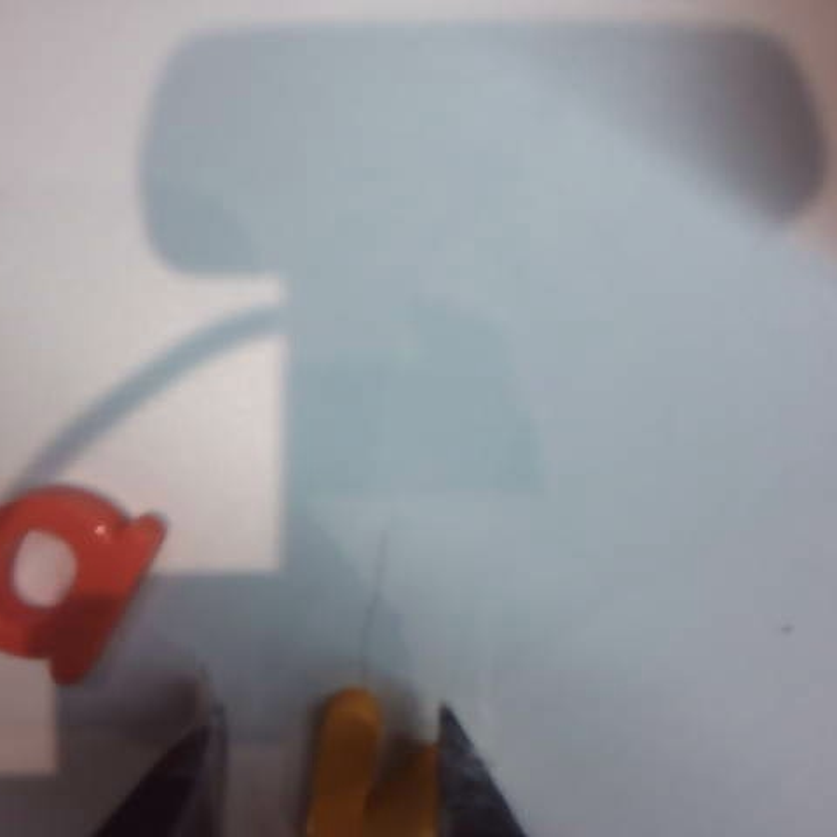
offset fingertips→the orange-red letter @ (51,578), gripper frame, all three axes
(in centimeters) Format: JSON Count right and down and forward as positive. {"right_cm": -3.8, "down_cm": -0.8, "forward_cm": 1.6}
